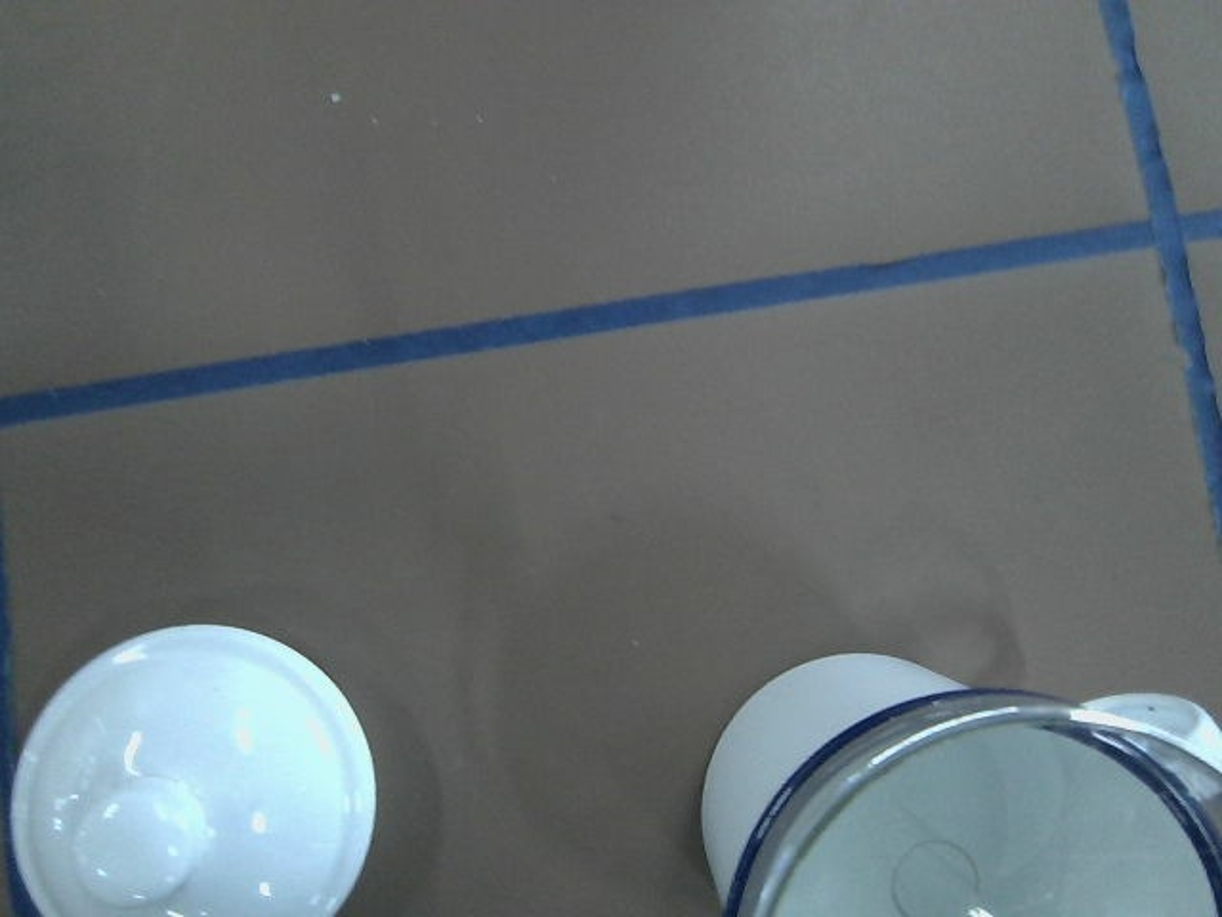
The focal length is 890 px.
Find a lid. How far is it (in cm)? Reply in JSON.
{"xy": [197, 768], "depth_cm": 25.4}
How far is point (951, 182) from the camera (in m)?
0.298
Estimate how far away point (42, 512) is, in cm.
28.6
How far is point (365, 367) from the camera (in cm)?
29.0
